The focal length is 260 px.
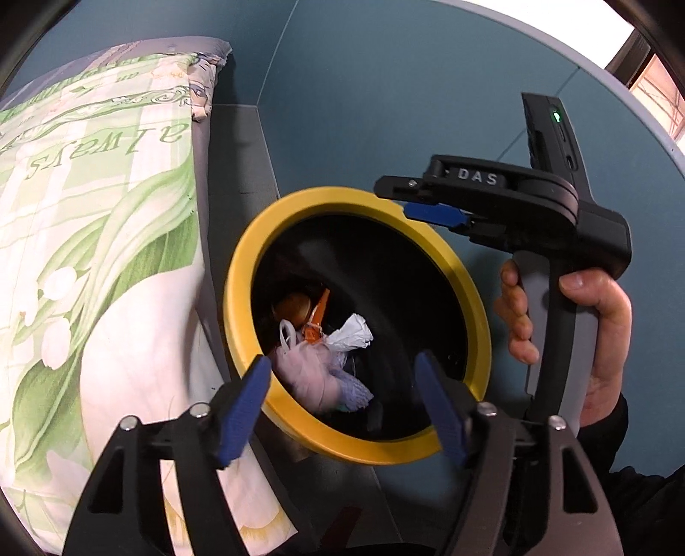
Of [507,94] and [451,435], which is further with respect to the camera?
[507,94]

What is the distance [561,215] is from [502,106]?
29.8 cm

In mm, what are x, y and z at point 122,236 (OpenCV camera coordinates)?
(-244, -60, 210)

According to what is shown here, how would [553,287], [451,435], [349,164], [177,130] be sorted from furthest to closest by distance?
[349,164] → [177,130] → [553,287] → [451,435]

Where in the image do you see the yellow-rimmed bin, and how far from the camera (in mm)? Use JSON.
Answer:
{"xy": [240, 300], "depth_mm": 172}

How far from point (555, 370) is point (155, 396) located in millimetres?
289

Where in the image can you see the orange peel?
(293,306)

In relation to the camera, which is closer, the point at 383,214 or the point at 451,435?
the point at 451,435

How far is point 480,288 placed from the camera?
0.334m

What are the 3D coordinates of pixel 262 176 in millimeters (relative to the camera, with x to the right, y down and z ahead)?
(-344, -492, 1019)

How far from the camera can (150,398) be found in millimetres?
164

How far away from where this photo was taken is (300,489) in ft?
1.779

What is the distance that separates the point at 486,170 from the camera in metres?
0.109

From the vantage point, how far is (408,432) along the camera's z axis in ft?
0.662

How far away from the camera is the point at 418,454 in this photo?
16.3cm

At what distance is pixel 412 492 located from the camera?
1.625ft

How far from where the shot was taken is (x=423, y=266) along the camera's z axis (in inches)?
12.81

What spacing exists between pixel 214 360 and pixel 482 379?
0.269 m

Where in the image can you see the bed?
(99, 240)

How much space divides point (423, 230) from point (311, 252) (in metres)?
0.139
